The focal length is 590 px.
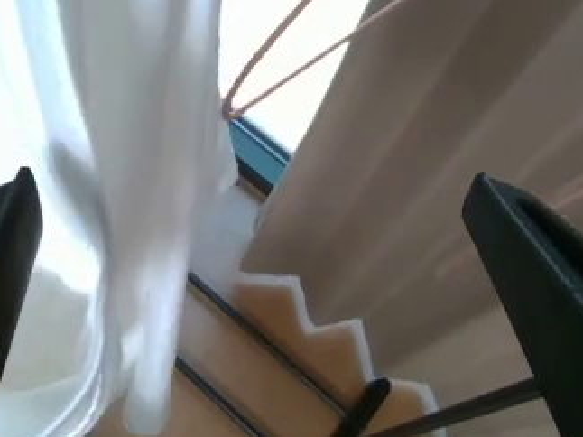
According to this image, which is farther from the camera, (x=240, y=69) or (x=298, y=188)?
(x=240, y=69)

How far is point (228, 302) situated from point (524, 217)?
115.5cm

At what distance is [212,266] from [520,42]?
2.726 feet

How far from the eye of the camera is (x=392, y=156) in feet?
2.83

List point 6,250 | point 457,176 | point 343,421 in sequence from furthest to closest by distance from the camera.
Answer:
point 343,421, point 457,176, point 6,250

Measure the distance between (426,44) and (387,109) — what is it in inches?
4.77

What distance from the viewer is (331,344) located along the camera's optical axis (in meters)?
1.30

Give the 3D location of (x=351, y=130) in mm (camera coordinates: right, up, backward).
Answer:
(83, 126, -854)

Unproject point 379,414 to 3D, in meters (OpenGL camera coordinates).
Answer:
(0.185, -0.418, -1.272)

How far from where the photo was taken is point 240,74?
51.14 inches

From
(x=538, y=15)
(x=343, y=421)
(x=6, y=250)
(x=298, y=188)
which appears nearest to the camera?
(x=6, y=250)

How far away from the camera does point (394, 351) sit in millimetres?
1205

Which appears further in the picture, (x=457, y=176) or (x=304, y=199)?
(x=304, y=199)

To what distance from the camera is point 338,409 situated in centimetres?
124.4

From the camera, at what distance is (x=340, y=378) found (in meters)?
1.28

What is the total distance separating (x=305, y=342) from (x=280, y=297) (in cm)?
11.3

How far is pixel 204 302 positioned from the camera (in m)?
1.26

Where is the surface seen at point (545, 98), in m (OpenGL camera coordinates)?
(0.265, 0.127, -0.651)

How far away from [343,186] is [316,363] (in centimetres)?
48.4

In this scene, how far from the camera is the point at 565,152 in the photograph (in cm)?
70.2

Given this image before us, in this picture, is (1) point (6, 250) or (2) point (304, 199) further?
(2) point (304, 199)

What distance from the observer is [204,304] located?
1.26 m

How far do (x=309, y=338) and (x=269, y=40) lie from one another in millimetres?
642
